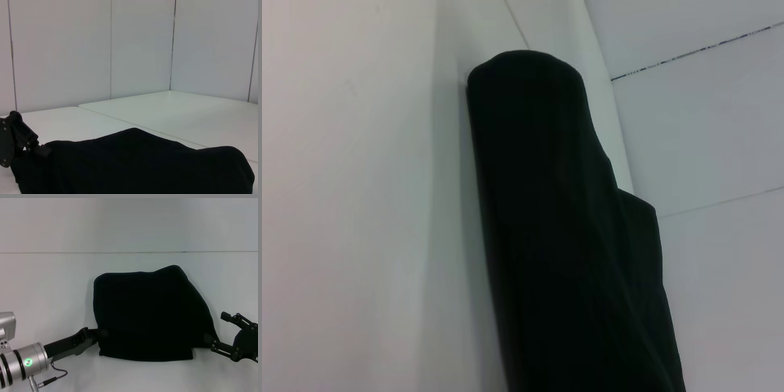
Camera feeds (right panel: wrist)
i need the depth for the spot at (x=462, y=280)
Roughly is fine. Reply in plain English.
Close to 19 centimetres.
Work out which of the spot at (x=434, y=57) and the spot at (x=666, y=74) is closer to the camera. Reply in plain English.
That's the spot at (x=434, y=57).
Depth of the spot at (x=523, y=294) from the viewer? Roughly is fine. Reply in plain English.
The camera is 22 centimetres from the spot at (x=523, y=294).
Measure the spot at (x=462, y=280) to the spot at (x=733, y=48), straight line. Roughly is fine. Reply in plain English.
My estimate is 111 centimetres.
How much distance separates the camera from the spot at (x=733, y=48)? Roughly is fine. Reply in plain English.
About 111 centimetres.
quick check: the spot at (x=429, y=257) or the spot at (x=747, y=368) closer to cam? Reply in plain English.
The spot at (x=429, y=257) is the nearer one.
